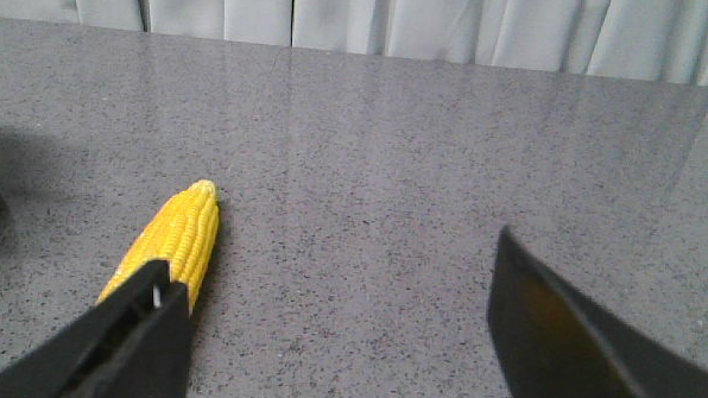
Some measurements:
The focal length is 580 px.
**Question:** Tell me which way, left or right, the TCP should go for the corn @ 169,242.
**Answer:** My answer: left.

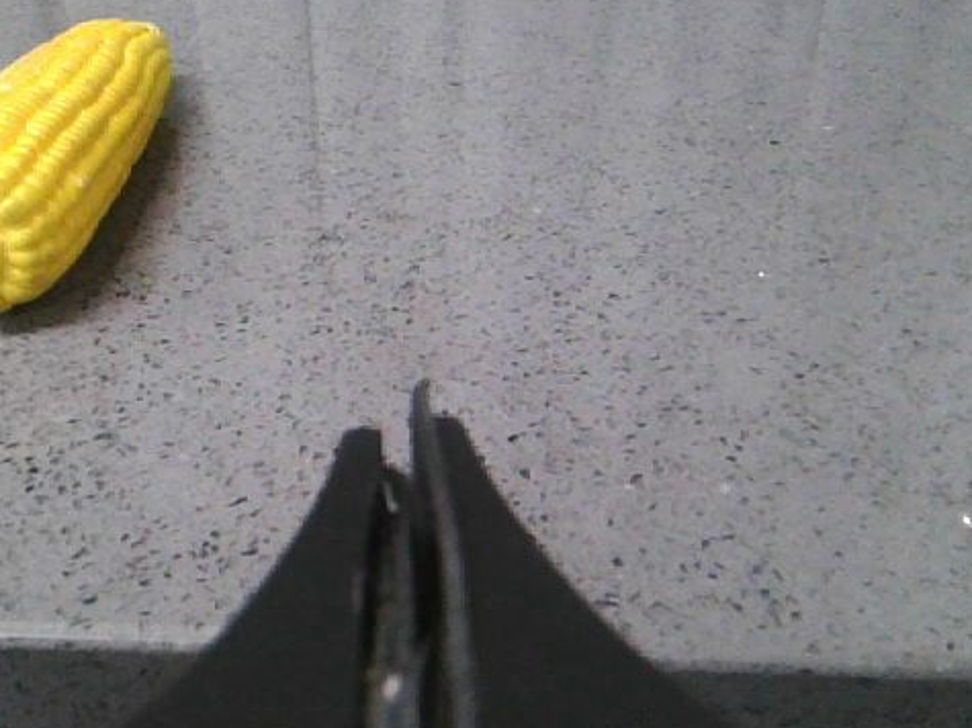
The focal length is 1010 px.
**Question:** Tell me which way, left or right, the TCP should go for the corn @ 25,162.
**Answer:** My answer: left.

